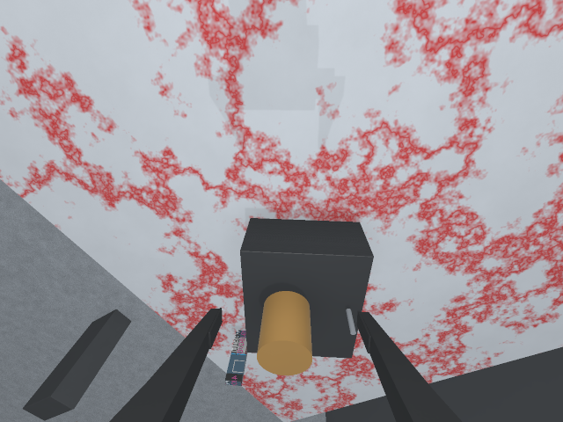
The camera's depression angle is 62°.
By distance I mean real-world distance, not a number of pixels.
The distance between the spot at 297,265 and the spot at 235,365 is 0.193m.
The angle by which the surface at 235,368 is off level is 90°.
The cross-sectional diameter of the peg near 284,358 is 0.049m.
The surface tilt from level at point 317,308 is 0°.
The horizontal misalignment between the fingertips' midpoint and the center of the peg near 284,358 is 0.115m.
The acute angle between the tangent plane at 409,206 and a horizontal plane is 0°.
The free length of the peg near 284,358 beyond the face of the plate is 0.056m.
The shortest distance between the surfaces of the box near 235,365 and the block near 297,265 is 0.043m.
